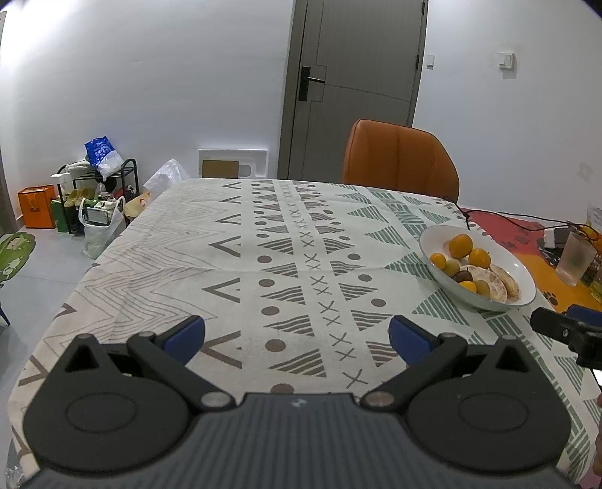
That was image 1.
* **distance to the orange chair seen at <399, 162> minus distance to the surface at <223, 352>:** 68.8 cm.
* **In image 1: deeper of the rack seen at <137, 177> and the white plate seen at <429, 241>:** The rack.
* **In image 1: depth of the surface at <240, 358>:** 23.0 cm.
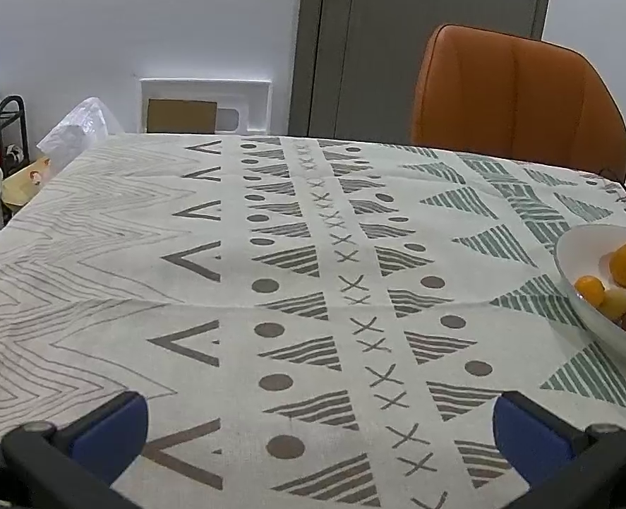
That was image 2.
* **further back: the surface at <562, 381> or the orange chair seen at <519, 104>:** The orange chair seen at <519, 104>.
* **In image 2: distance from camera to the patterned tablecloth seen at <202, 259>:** 37.9 cm.
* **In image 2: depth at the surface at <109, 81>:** 170.7 cm.
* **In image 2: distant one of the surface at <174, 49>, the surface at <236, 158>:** The surface at <174, 49>.
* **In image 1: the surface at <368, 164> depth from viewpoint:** 84.6 cm.
